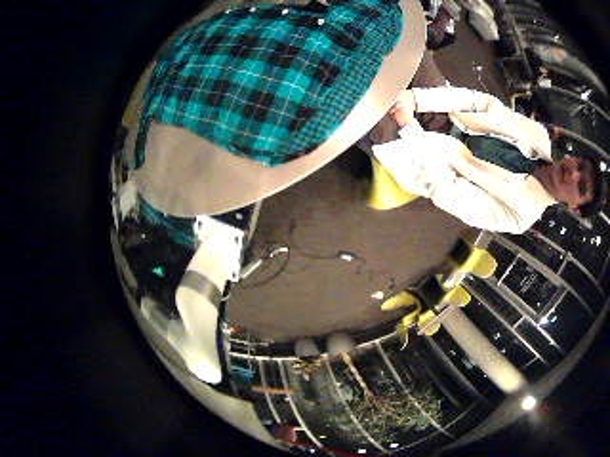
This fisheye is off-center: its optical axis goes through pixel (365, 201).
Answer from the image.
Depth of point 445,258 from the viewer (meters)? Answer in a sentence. From the lens, point 445,258 is about 2.277 m away.
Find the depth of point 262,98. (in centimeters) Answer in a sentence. Measured from the camera, point 262,98 is 14.6 cm away.
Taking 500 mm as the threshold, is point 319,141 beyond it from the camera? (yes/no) No.
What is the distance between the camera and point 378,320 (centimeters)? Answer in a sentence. Point 378,320 sits 236.5 cm from the camera.
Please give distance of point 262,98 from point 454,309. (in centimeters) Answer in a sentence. The actual distance between point 262,98 and point 454,309 is close to 399.1 cm.
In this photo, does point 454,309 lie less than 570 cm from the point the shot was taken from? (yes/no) Yes.
